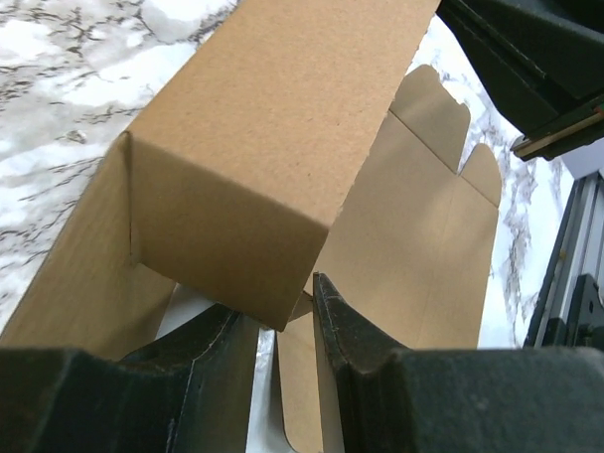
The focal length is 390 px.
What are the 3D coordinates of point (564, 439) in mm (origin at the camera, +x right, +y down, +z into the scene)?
(20, 16, 28)

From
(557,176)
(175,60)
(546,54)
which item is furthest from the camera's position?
(557,176)

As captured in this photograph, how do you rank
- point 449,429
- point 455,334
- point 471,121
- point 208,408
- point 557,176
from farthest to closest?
1. point 557,176
2. point 471,121
3. point 455,334
4. point 208,408
5. point 449,429

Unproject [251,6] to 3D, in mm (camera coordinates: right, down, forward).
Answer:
(-14, -61, 108)

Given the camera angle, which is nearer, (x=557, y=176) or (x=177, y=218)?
(x=177, y=218)

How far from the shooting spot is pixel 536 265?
35.9cm

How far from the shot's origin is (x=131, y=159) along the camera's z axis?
8.5cm

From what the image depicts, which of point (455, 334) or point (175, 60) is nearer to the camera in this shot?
point (175, 60)

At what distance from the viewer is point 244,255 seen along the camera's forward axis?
92 millimetres

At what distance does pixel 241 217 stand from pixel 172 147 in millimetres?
21

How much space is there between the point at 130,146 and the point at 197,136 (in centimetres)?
1.4

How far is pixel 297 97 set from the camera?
0.096 meters

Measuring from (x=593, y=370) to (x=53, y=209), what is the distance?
6.45 inches

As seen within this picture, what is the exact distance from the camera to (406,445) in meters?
0.031

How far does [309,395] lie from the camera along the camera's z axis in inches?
6.98

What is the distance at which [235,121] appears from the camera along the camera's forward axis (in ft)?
0.291

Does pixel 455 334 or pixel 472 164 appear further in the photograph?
pixel 472 164

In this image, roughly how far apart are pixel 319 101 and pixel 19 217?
116 mm

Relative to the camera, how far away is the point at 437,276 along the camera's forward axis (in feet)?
0.853

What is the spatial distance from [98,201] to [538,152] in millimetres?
177

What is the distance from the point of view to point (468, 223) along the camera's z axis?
304 mm

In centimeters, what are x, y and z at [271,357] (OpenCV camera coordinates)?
(-1.4, 5.9, 17.5)

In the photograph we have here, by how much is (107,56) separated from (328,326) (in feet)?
0.538
